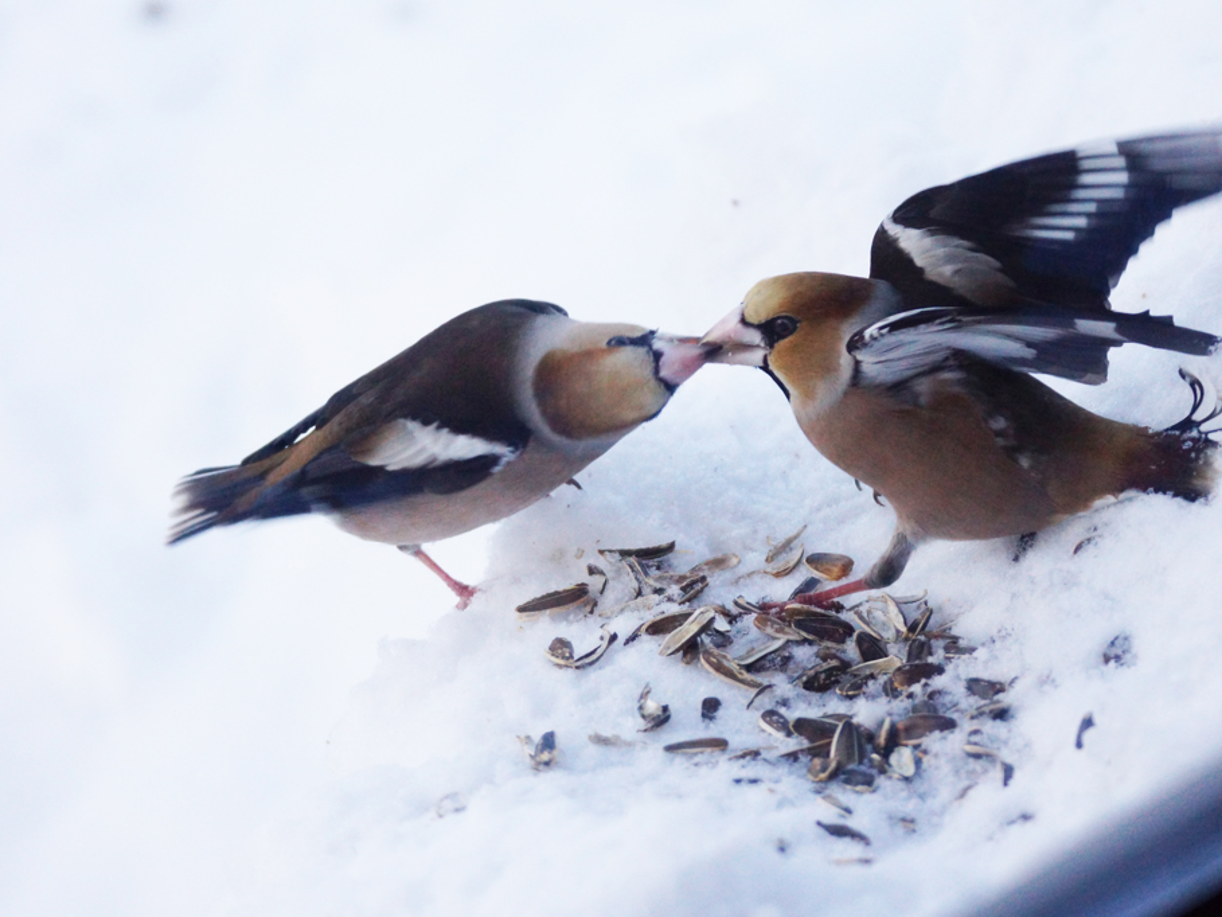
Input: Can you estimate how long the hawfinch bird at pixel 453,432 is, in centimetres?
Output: 16.9 cm.
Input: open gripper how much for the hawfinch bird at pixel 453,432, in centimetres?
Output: 7.7 cm.
